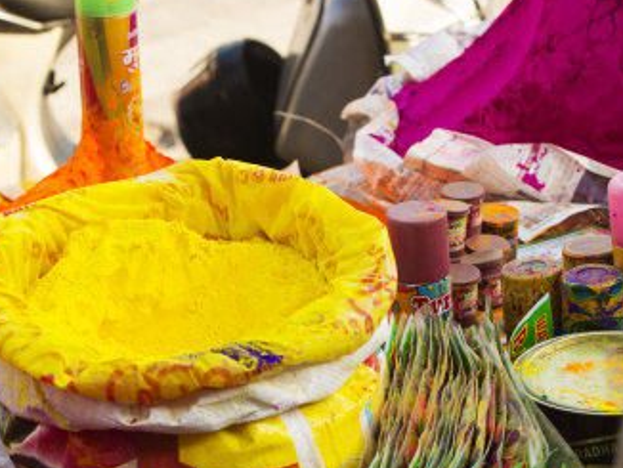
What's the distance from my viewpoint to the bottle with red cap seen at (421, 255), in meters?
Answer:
1.8 m
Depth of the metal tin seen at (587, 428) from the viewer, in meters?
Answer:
1.8 m
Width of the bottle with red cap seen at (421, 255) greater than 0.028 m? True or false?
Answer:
True
